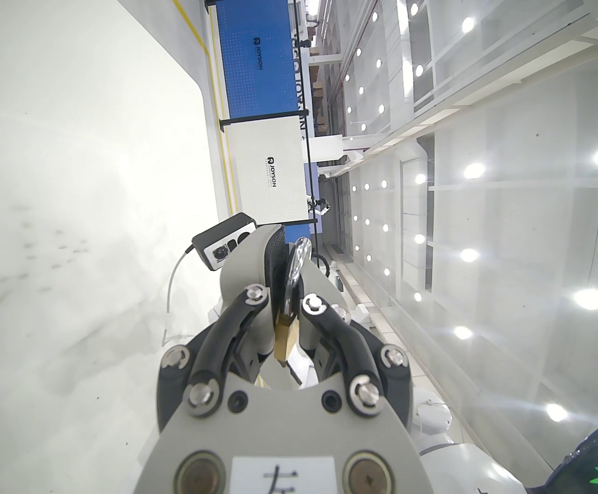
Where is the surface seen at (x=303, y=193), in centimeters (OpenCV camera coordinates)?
(18.3, -72.5, 306.6)

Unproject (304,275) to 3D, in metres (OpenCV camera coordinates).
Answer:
(0.007, 0.014, 0.108)

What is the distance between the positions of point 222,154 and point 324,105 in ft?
16.300

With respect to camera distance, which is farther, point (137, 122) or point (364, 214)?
point (364, 214)

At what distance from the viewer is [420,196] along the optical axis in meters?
4.879

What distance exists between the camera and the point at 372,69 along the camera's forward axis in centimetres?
506.3

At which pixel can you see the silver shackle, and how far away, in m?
(297, 263), 0.111 m

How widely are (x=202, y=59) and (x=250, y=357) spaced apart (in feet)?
10.926

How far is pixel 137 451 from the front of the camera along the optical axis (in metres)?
0.270

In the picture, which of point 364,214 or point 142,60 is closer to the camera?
point 142,60

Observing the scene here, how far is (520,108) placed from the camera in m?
2.912

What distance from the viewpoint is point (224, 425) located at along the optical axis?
5.4 cm

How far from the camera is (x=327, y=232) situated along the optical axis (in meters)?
7.298

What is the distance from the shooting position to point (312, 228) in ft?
11.085

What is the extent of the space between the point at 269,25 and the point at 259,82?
2.161 ft

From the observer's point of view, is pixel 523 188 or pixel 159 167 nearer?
pixel 159 167

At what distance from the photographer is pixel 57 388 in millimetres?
178

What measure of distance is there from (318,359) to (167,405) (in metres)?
0.054
